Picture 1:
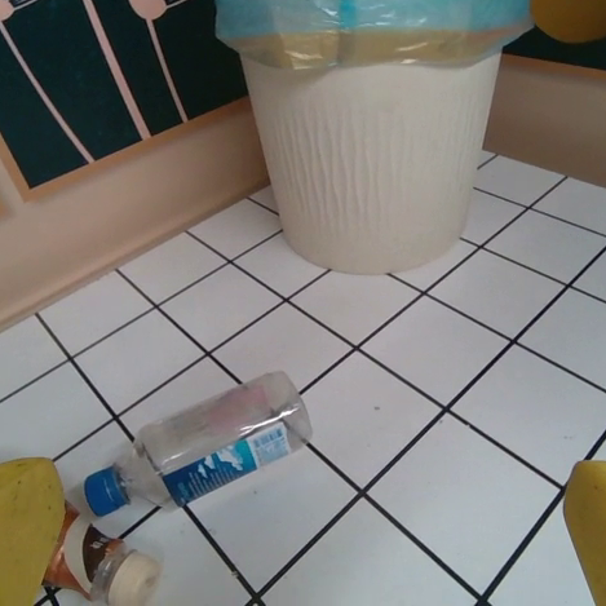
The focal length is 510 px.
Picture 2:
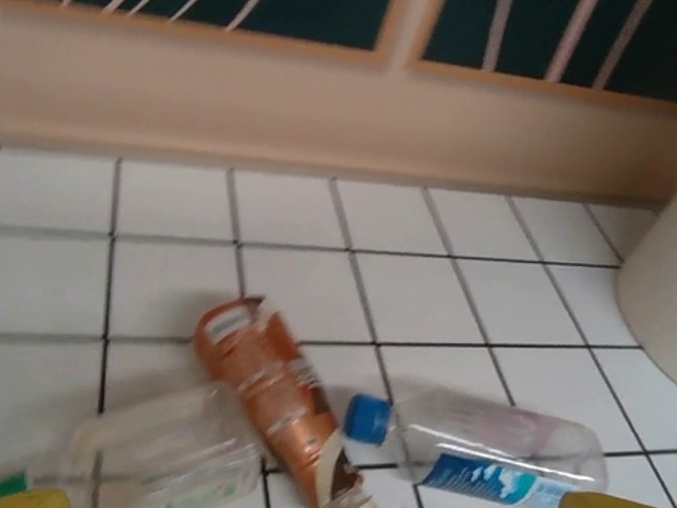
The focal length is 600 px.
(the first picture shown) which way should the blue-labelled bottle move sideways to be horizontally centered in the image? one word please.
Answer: Right.
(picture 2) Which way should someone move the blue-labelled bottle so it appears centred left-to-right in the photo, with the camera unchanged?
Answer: Left.
